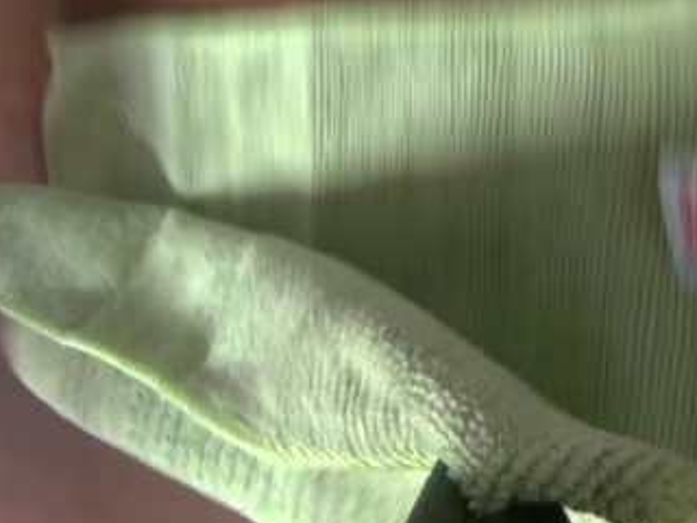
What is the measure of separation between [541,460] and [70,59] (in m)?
0.283

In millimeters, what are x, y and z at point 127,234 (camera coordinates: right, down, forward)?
(-73, -9, 255)

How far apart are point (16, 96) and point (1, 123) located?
0.020 m

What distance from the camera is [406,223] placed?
0.194 meters

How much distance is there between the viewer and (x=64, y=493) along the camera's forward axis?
356mm

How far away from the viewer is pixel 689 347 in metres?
0.142

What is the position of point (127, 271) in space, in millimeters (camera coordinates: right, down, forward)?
(-72, 3, 253)

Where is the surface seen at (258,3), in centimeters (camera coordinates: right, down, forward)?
(-2.7, -8.1, 22.7)

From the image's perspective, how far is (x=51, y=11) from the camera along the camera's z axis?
0.316 m

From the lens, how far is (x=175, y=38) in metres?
0.259

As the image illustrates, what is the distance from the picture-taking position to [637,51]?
0.471ft

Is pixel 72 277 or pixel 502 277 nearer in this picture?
pixel 502 277

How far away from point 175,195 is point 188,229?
30 mm

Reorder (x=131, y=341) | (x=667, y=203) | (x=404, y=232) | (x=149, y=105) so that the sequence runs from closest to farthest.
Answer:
1. (x=667, y=203)
2. (x=404, y=232)
3. (x=131, y=341)
4. (x=149, y=105)

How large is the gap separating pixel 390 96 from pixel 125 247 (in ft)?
0.368

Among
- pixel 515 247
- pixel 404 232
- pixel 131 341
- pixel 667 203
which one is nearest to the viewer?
pixel 667 203

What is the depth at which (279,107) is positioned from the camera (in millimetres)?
225

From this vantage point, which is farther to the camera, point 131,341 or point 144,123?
point 144,123

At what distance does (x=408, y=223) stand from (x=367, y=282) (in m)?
0.020

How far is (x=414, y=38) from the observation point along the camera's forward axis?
0.609ft

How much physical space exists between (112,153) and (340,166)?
0.125m

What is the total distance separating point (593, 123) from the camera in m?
0.152

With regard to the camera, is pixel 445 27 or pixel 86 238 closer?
pixel 445 27
